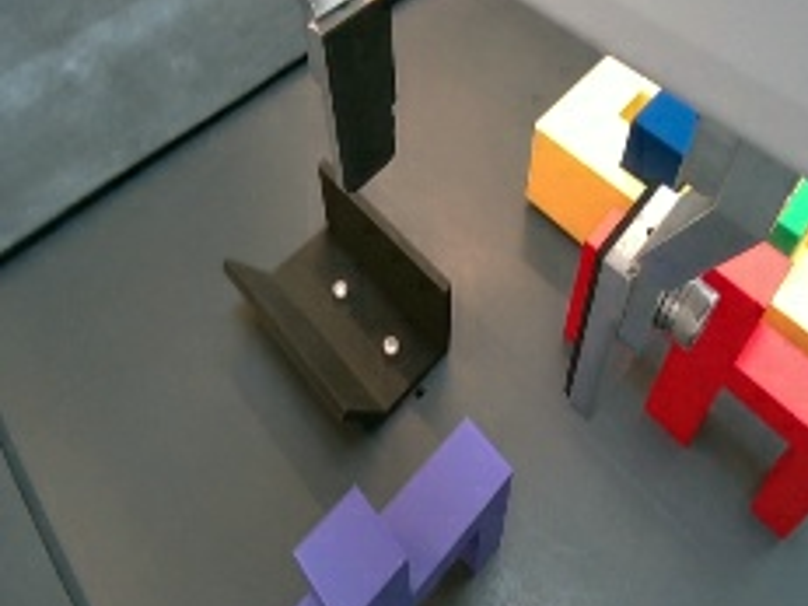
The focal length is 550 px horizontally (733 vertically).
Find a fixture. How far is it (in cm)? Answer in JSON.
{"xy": [344, 313], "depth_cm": 36.8}
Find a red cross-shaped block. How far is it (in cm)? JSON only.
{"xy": [753, 383], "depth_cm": 27.4}
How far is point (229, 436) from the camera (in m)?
0.335
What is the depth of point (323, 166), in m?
0.369
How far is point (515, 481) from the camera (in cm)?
32.3
